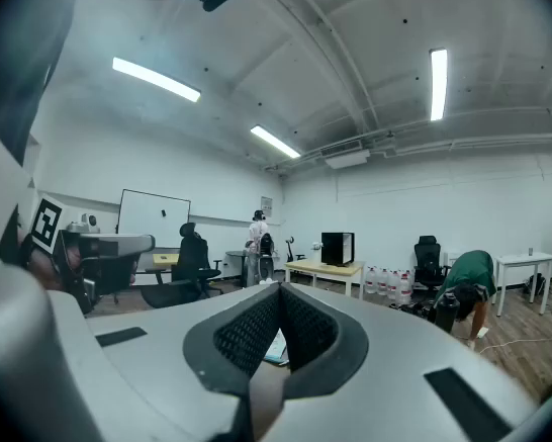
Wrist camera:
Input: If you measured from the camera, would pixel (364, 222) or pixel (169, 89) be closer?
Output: pixel (169, 89)
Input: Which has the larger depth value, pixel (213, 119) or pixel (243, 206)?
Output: pixel (243, 206)
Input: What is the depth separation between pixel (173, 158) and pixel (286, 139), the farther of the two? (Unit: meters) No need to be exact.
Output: about 0.8 m
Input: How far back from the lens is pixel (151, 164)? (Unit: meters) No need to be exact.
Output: about 2.3 m
